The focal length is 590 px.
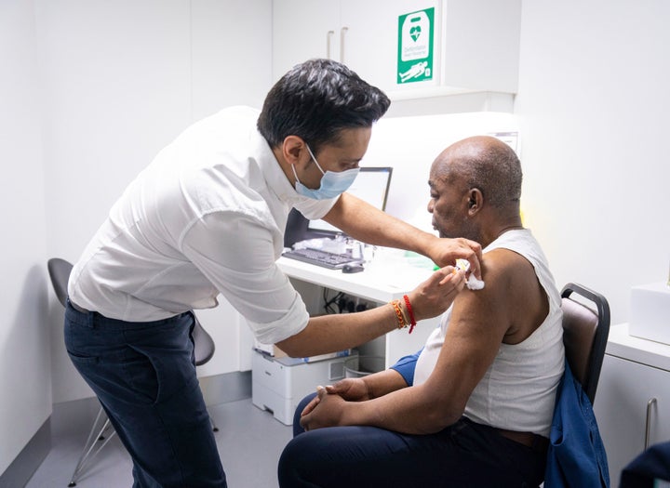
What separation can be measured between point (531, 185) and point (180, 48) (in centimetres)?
189

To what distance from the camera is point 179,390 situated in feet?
4.62

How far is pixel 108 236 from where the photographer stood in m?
1.36

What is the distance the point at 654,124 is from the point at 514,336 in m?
1.13

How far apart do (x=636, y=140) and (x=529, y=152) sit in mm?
441

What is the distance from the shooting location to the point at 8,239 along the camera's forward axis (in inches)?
86.7

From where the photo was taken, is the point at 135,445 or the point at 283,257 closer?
the point at 135,445

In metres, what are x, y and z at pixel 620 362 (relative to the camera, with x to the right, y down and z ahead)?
(0.77, 0.32, 1.59)

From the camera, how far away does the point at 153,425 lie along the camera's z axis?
4.54 ft

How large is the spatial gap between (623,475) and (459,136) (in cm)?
216

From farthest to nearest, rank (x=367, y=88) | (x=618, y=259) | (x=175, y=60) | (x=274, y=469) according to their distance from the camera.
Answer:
(x=175, y=60)
(x=274, y=469)
(x=618, y=259)
(x=367, y=88)

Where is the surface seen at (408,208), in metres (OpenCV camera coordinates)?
(0.37, -0.17, 2.89)

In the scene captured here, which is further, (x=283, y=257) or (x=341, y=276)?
(x=283, y=257)

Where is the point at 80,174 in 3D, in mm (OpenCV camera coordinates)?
(-1224, -336, 2818)

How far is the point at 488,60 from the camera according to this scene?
2.30 metres

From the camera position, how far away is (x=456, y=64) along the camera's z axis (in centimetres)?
222

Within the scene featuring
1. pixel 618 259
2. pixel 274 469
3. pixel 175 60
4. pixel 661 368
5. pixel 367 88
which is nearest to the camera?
pixel 367 88

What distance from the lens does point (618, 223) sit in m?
2.08

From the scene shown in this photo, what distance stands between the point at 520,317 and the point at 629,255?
1.01m

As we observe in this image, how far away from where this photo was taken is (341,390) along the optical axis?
1.56 meters

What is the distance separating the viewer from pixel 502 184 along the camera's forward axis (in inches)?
55.7

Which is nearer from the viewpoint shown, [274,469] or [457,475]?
[457,475]

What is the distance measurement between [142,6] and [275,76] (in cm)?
77
